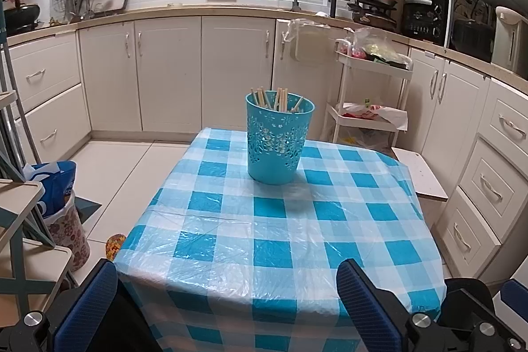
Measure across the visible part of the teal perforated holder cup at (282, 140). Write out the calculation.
Physical size ≈ 10.6 cm
Edge pixels: (247, 138), (304, 142)
Size in the image = √((304 − 247)² + (142 − 138)²) = 57 px
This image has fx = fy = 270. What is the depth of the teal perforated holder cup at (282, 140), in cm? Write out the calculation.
Distance = focal length × physical size / size in the image = 270 × 10.6 / 57 = 50.2 cm
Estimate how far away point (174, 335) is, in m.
0.429
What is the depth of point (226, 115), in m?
1.488
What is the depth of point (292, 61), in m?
1.244
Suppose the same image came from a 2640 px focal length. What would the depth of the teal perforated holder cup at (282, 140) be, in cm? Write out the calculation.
Distance = focal length × physical size / size in the image = 2640 × 10.6 / 57 = 490.9 cm
